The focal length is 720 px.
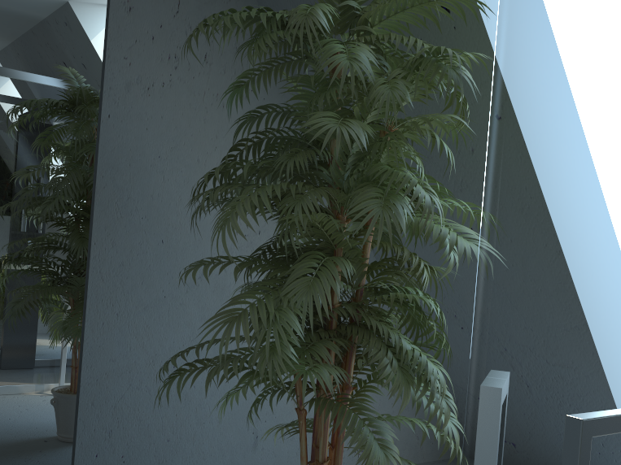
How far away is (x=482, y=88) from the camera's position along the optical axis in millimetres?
2529

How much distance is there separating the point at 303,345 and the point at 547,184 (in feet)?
5.06

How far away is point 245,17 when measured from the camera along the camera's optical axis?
1891 mm

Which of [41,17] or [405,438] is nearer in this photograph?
[41,17]

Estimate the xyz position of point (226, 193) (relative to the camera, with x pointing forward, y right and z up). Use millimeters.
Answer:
(2085, -240, 110)

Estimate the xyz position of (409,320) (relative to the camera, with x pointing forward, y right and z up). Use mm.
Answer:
(2253, 312, -278)

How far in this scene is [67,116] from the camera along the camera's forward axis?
272cm

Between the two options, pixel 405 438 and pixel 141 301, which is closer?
pixel 141 301

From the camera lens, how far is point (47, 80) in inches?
105

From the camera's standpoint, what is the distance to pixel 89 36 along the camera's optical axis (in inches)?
109

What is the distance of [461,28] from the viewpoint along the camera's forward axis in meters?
2.46

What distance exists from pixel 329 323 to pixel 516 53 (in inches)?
64.3

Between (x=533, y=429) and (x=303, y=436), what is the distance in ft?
5.64

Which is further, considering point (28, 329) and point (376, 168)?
point (28, 329)

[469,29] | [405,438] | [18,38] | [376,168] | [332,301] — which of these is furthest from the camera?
[405,438]

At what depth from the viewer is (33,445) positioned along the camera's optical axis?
8.75 ft

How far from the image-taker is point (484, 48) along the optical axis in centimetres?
243

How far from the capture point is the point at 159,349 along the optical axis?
2936 millimetres

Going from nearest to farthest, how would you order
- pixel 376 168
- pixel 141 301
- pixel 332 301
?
1. pixel 376 168
2. pixel 332 301
3. pixel 141 301

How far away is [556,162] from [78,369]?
2.59 metres

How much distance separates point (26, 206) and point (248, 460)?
145 cm

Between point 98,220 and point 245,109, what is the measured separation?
81 centimetres

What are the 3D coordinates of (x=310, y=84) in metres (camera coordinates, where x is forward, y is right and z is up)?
(1.99, 0.00, 0.41)
